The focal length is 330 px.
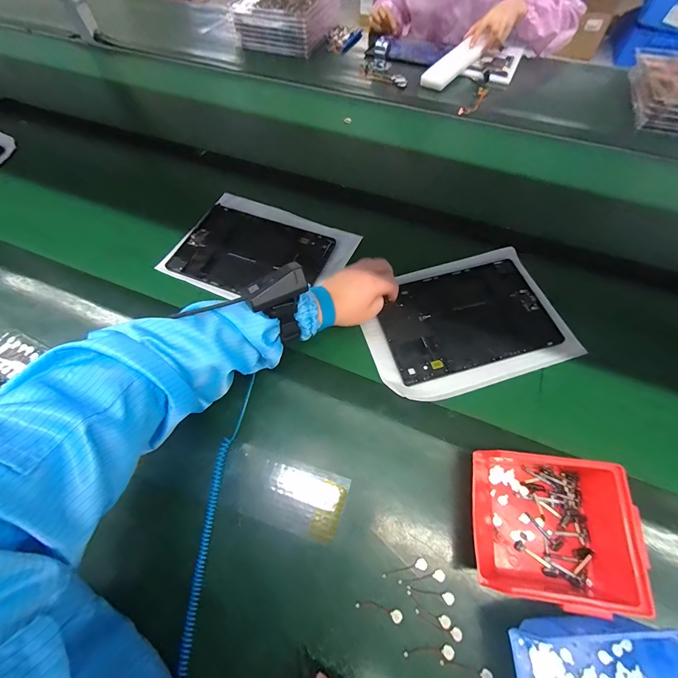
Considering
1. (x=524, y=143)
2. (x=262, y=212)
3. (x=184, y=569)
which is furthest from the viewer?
(x=524, y=143)

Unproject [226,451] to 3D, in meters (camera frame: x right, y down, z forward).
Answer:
(-0.134, 0.135, 0.395)

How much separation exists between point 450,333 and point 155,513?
0.433 metres

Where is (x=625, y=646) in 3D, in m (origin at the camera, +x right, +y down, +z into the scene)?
(0.270, 0.290, 0.312)

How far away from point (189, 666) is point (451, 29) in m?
1.403

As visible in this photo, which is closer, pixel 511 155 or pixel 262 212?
pixel 262 212

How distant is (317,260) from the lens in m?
0.546

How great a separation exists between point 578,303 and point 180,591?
0.812 meters

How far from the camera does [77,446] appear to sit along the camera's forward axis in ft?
0.748

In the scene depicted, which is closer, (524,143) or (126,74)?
(524,143)

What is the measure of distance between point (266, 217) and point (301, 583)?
53.3cm

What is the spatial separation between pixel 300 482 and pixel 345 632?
0.144 meters

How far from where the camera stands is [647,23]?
1.662 meters

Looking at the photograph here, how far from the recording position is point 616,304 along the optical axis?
68.2cm

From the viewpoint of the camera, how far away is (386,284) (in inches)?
17.29

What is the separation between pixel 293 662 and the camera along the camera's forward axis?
30.7 centimetres

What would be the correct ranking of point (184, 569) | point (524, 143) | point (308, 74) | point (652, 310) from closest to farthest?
point (184, 569) → point (652, 310) → point (524, 143) → point (308, 74)

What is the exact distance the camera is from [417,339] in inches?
18.47

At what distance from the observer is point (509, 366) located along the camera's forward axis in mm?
446

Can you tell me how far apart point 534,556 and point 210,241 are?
619mm

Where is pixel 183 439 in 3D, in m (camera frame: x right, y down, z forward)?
(-0.194, 0.125, 0.411)

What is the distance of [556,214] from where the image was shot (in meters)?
0.576

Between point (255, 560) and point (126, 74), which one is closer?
point (255, 560)
